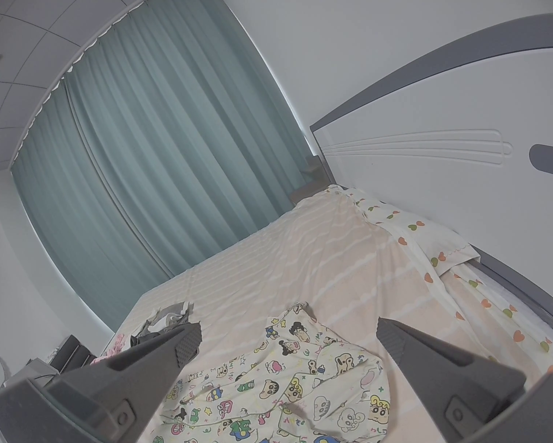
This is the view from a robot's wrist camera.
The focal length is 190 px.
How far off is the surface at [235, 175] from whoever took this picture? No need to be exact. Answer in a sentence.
Its depth is about 1.5 m.

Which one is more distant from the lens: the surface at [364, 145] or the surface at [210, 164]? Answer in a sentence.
The surface at [210, 164] is deeper.

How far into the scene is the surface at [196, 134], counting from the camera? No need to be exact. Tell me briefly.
Estimated at 1.4 m.

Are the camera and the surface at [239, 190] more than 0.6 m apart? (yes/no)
yes

